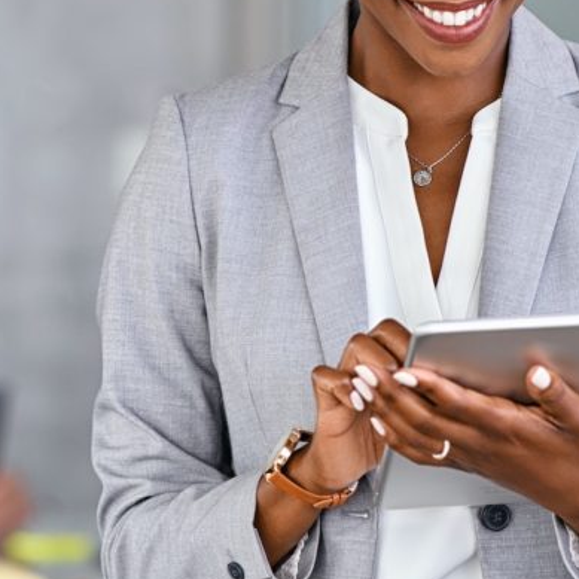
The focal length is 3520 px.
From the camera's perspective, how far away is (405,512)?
251 cm

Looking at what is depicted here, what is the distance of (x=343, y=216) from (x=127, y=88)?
23.6 ft

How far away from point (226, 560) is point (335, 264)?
0.23 meters

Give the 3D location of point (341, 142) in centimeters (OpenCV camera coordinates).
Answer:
(4, -11, 261)

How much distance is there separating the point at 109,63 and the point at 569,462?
7465 mm

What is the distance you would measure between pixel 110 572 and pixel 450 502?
314 millimetres

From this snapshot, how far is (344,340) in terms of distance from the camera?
248cm

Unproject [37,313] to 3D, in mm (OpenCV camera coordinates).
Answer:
(-684, 65, 9580)

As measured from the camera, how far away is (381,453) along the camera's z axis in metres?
2.35

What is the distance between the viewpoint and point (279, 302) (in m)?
2.53

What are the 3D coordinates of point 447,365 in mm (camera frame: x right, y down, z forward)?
(98, 47, 2198)

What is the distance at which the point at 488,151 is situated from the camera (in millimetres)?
2616

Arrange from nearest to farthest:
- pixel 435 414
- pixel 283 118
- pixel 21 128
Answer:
pixel 435 414 → pixel 283 118 → pixel 21 128

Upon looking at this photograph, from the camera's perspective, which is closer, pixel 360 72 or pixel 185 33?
pixel 360 72

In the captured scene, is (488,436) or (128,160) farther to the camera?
(128,160)

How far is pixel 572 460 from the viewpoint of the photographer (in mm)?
2248

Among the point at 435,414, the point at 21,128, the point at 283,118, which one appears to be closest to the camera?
the point at 435,414

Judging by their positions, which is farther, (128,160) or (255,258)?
(128,160)

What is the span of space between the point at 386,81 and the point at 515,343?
0.51m

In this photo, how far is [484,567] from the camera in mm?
2458

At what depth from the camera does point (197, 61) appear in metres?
9.84

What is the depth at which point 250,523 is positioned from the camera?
2419 mm

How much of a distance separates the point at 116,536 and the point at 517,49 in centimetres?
47
